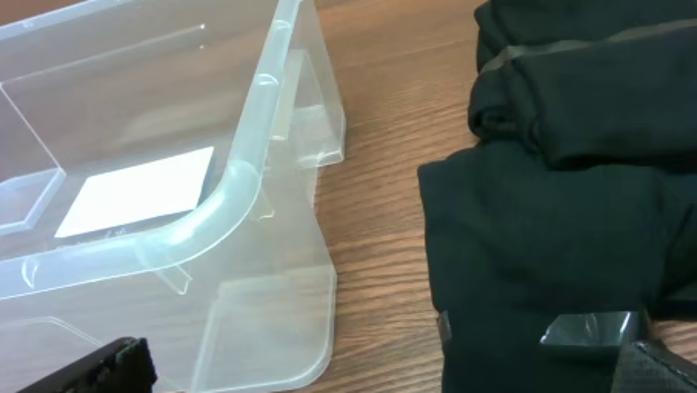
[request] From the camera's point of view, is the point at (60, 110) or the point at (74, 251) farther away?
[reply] the point at (60, 110)
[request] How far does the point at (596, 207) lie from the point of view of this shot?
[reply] 22.1 centimetres
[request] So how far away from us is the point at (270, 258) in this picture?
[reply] 20.8 centimetres
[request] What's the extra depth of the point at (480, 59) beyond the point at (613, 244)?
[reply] 17.1 centimetres
